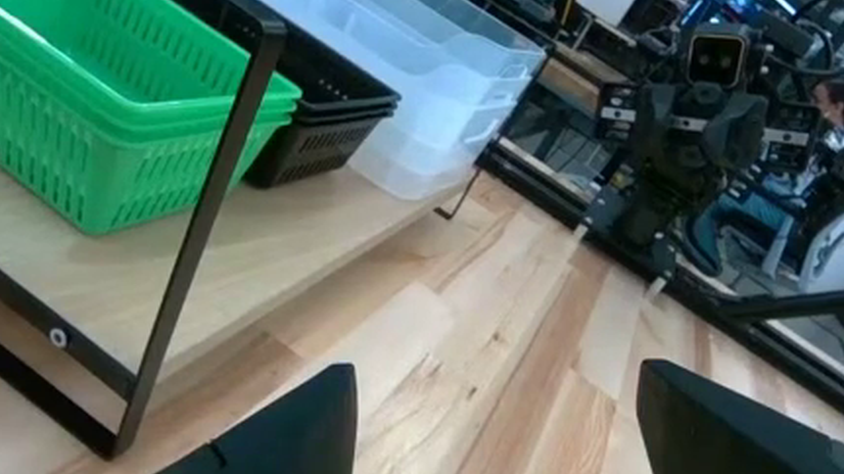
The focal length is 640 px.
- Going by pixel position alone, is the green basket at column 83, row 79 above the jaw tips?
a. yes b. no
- a
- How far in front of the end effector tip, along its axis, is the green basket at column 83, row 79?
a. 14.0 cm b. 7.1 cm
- a
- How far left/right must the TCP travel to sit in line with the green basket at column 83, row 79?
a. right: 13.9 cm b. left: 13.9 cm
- b
